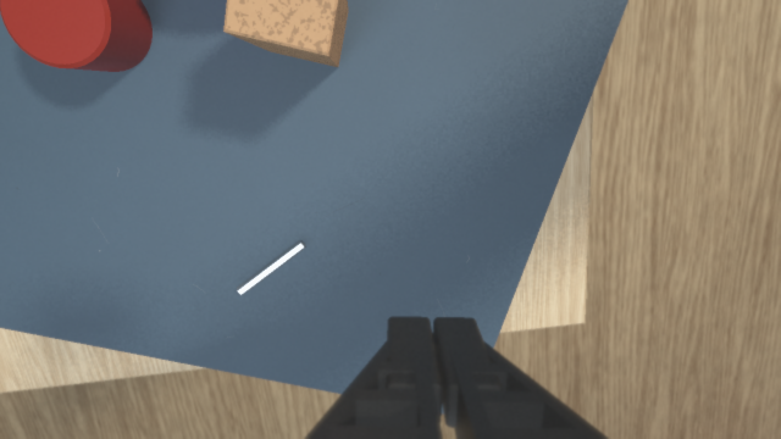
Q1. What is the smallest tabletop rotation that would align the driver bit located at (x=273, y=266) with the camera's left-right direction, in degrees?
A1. 37 deg

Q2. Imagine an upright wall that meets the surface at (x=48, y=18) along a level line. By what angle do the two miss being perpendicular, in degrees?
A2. 0 deg

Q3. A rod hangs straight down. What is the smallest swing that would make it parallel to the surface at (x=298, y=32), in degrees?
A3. 90 deg

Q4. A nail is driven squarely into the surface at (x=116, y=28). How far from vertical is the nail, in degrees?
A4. 89 deg

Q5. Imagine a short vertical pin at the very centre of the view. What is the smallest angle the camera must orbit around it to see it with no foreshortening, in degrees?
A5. 73 deg

